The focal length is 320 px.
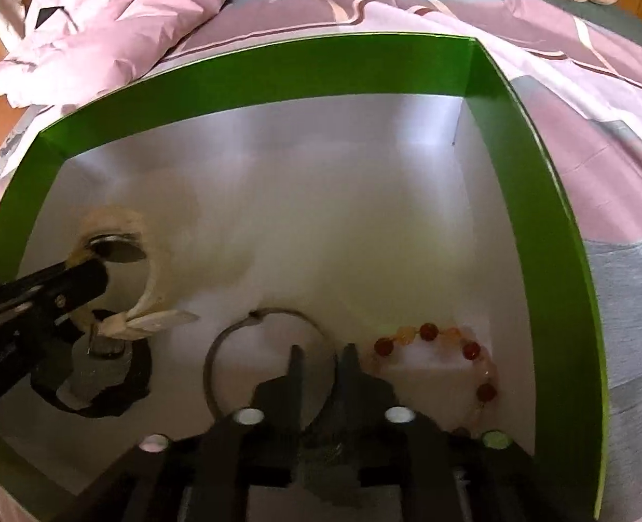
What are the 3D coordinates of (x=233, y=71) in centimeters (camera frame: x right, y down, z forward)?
(-4.3, -9.2, 13.2)

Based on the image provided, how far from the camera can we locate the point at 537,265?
0.08 m

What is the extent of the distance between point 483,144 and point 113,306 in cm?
21.0

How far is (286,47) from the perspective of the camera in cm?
12.0

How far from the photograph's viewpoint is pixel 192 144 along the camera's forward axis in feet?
0.57

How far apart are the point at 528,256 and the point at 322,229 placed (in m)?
0.10

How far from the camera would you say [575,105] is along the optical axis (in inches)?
6.03

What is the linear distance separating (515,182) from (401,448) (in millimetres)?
93

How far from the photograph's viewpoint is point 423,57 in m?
0.12

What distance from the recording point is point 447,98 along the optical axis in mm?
138

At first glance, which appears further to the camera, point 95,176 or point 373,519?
point 95,176

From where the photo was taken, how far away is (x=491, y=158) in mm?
114

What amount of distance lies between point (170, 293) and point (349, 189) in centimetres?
10.4

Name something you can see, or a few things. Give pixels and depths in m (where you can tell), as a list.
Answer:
- green-walled box (543, 227): 0.079 m
- metal bangle (227, 346)
- red bead bracelet (473, 351)

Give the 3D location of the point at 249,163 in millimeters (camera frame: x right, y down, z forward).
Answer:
(-43, -59, 183)

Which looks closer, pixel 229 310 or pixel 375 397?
pixel 375 397

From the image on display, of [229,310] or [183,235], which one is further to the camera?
[183,235]

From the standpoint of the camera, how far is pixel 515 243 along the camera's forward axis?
9.9cm
